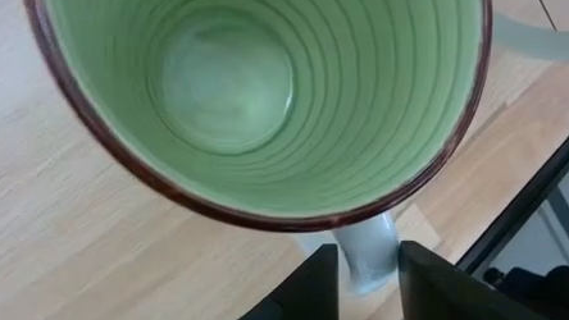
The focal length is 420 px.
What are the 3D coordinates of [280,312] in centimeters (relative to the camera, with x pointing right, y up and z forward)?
(-0.1, -2.5, 6.7)

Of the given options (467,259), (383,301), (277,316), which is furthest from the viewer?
(467,259)

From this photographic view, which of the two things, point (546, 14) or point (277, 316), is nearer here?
point (277, 316)

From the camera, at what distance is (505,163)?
28.3cm

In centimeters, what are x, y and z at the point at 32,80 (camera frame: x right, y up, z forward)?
(-9.0, 2.8, 16.1)

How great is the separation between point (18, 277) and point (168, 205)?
5.7cm

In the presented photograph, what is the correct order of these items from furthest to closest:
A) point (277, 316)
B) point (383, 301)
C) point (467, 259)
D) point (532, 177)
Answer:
1. point (532, 177)
2. point (467, 259)
3. point (383, 301)
4. point (277, 316)

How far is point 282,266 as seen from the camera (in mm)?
187

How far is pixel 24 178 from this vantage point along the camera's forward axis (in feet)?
0.522

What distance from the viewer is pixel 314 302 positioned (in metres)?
0.070

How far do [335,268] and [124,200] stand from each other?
108 millimetres

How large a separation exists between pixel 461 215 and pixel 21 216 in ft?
0.798

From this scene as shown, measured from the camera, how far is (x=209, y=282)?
0.178 metres

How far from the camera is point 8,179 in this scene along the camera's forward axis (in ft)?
0.517

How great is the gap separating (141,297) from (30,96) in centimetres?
8.5

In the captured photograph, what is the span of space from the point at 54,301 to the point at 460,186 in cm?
23.5

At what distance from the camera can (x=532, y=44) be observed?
0.166 metres

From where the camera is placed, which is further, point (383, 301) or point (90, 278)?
point (383, 301)

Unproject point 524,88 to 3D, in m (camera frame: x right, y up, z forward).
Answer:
(0.176, 0.053, 0.290)

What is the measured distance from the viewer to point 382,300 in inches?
9.75

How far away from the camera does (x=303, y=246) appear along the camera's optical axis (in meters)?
0.190

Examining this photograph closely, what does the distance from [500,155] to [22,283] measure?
282 millimetres

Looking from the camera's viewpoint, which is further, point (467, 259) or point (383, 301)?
point (467, 259)
